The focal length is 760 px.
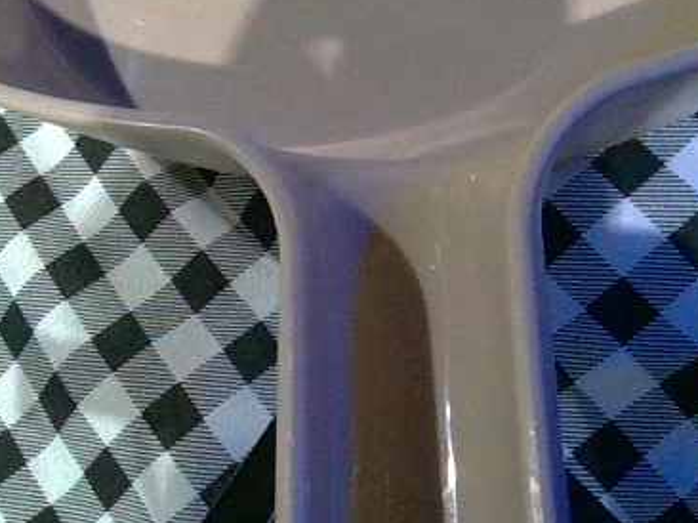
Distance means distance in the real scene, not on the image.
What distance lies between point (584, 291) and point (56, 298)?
4.30 inches

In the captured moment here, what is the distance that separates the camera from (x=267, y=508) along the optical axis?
79 mm

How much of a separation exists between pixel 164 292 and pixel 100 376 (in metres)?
0.022

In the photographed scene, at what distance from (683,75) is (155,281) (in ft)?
0.361

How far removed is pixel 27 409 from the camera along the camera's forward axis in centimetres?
16.1

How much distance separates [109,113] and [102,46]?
0.080 metres

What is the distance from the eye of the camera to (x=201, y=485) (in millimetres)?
148

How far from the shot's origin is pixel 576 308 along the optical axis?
14.5 cm

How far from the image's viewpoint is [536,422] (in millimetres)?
74

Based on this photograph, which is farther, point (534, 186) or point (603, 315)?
point (603, 315)

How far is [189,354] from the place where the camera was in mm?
153

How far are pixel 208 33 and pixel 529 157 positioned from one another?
103mm

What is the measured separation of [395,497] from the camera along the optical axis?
0.084 metres

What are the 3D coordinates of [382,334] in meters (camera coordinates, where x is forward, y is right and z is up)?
(0.090, 0.004, -0.009)

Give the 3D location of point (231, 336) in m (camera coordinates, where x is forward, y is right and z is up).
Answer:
(0.153, -0.024, -0.015)

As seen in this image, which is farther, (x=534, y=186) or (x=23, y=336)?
(x=23, y=336)

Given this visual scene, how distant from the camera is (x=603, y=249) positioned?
0.146m

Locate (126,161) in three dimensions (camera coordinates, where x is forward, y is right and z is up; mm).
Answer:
(165, -49, 22)

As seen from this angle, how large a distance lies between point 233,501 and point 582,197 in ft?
0.319

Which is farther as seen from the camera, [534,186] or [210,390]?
[210,390]

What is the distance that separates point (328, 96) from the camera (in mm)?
154
